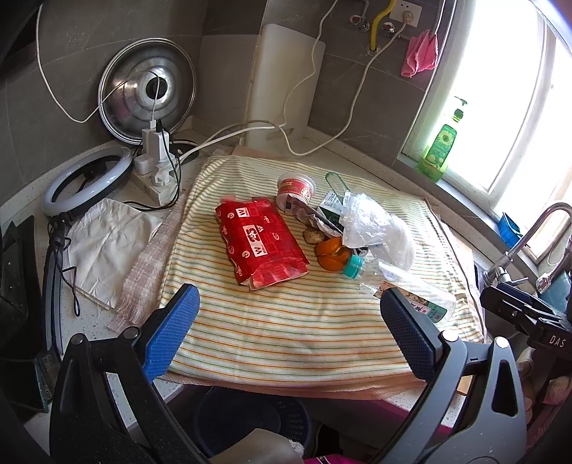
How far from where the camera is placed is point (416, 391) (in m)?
0.21

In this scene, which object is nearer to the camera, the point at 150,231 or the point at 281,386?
the point at 281,386

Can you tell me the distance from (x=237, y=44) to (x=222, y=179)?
0.36m

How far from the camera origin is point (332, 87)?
0.60 metres

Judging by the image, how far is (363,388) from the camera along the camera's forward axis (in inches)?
8.17

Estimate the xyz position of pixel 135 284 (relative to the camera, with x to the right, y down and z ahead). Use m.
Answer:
(-0.200, 0.076, 0.233)

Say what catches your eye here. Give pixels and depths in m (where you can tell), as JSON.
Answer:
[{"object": "pot lid", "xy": [147, 89], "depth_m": 0.381}, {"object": "teal cap", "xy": [353, 266], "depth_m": 0.290}, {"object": "dark bin", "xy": [250, 421]}, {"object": "ring light", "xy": [88, 184]}, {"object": "red snack bag", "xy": [259, 241], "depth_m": 0.301}, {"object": "striped towel", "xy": [293, 321], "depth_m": 0.261}]

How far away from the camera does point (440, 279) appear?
347 mm

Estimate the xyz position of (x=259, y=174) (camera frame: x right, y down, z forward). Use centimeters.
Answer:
(-6.0, -11.2, 46.5)

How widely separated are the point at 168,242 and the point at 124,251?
0.257 feet

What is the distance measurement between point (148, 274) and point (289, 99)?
565 millimetres

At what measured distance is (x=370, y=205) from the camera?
31.2 cm

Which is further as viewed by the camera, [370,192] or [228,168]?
[370,192]

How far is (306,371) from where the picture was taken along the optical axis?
22.3cm

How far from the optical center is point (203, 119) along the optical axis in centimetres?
58.9

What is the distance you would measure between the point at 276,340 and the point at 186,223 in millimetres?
224

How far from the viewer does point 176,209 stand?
0.35 metres

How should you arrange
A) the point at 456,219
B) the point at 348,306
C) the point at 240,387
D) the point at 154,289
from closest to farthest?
the point at 240,387 → the point at 154,289 → the point at 348,306 → the point at 456,219
